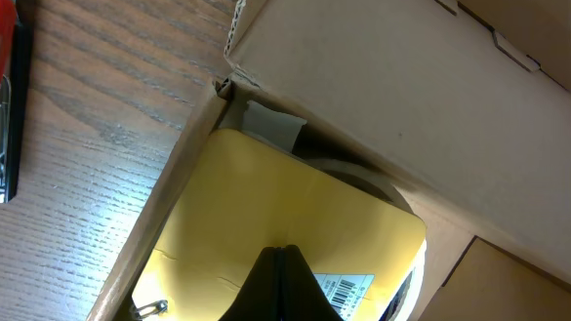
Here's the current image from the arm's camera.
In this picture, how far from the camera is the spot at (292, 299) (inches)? It's about 2.5 in away.
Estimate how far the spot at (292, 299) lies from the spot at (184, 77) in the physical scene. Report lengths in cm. 13.8 cm or so.
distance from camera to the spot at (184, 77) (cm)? It's about 16.7 cm away.
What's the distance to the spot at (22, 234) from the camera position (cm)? 17.1 cm.
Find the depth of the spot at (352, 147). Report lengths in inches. 3.6 in.
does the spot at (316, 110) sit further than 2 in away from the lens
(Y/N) Y
